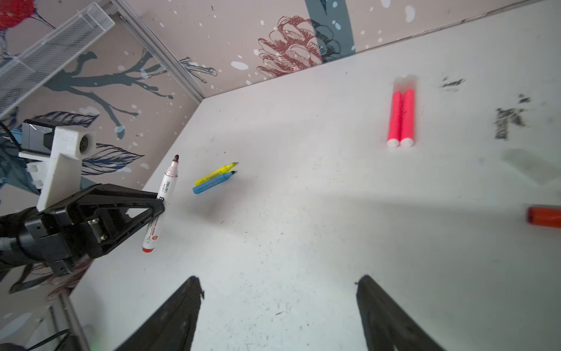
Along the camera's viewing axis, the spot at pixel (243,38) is 577 mm out.
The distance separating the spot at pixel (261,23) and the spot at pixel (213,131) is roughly 309 mm.
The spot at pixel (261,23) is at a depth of 525 mm.
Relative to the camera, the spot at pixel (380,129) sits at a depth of 314 mm.
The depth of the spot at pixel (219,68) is 702 mm.
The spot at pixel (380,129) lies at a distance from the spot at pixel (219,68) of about 609 mm.
